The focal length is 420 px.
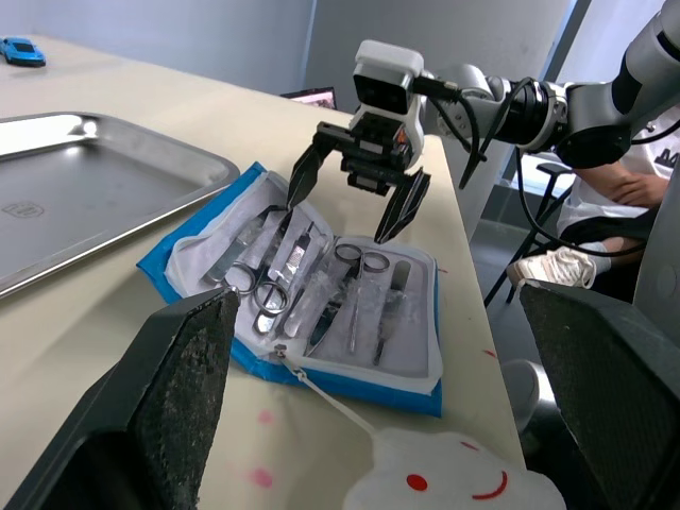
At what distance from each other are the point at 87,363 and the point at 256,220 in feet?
0.46

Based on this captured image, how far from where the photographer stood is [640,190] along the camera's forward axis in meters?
0.95

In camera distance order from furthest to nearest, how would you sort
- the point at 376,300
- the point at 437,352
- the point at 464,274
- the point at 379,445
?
the point at 464,274 → the point at 376,300 → the point at 437,352 → the point at 379,445

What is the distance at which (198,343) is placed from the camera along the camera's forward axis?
76 millimetres

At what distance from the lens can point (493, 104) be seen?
382 millimetres

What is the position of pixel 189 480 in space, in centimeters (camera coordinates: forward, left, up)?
(7.0, 2.5, -3.9)

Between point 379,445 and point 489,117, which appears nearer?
point 379,445

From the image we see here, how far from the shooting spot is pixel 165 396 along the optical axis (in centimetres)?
6.3

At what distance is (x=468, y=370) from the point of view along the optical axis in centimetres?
25.6

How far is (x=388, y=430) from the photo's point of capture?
20.6cm

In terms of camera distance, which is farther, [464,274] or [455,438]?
[464,274]

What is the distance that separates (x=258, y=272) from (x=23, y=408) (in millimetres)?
134

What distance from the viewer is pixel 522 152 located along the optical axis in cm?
44.3

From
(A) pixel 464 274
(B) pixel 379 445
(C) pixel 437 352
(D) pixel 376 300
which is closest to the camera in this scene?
(B) pixel 379 445

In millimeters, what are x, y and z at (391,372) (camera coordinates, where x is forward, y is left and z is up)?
(240, -31, -69)

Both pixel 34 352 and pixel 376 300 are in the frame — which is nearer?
pixel 34 352

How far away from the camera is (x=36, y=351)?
0.20 metres

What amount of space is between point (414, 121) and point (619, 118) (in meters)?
0.19

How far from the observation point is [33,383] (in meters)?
0.19

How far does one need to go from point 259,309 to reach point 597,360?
0.20 meters

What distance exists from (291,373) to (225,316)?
13.7 centimetres

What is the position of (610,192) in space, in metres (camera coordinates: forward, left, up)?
(0.972, -0.644, 0.143)

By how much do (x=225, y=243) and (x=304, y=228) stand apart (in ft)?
0.26
